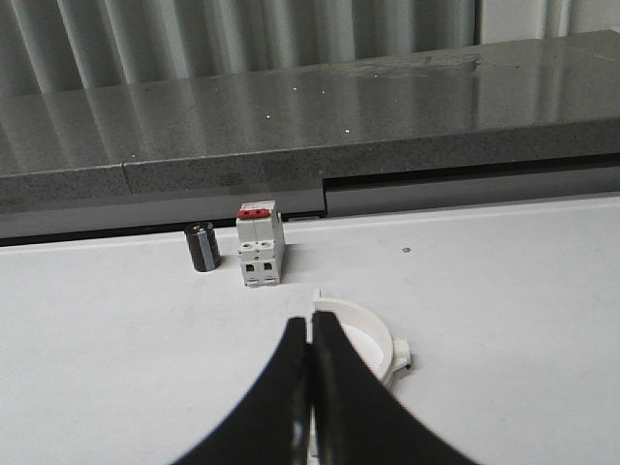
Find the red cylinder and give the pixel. No red cylinder in view, so I can't say.
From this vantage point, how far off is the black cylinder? Around 0.499 metres.
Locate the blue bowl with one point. I don't see any blue bowl in this image.
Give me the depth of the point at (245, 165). Approximately 0.553 metres.
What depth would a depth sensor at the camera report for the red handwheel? I don't see the red handwheel anywhere in the frame.
